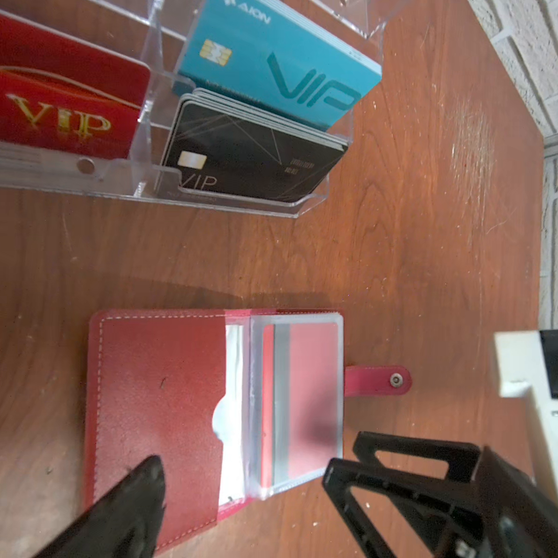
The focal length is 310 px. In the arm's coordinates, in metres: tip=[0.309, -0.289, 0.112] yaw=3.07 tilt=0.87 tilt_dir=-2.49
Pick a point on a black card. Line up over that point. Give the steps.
Black card: pixel (234, 156)
Spot straight below the gripper: (205, 408)
Error right in the image ~ 0.002 m
Error up in the image ~ 0.111 m
Image right, in the arm's axes = (cos(yaw), sin(yaw)) = (cos(3.07), sin(3.07)) = (-0.997, 0.072)
Image up, in the arm's axes = (-sin(yaw), cos(yaw)) = (-0.072, -0.997)
Move = error right * image right + error up * image up = 0.002 * (-0.997, 0.072) + 0.111 * (-0.072, -0.997) = (-0.010, -0.111) m
Goal = tip + move = (0.309, -0.289) + (-0.010, -0.111) = (0.299, -0.400) m
Length of the move = sqrt((-0.010)**2 + (-0.111)**2) = 0.111 m
Lined up before the move (within 0.02 m)? 0.111 >= 0.02, so no
